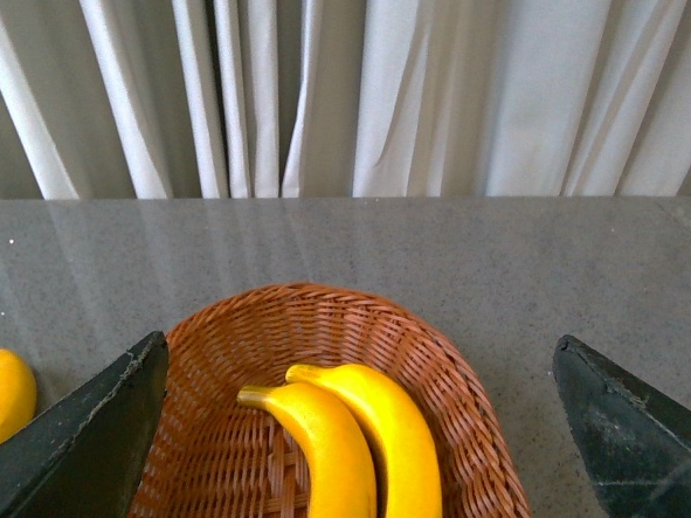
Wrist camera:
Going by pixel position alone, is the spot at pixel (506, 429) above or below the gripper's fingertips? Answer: Below.
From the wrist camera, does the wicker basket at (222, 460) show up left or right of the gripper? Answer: Left.
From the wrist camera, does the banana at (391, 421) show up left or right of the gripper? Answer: Right.
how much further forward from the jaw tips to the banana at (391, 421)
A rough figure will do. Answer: 5 inches.
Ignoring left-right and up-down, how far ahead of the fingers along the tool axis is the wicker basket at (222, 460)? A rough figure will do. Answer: 5 inches.
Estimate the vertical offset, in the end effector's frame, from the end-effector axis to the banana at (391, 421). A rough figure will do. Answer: Down 7 inches.
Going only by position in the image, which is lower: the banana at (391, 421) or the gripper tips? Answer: The banana at (391, 421).
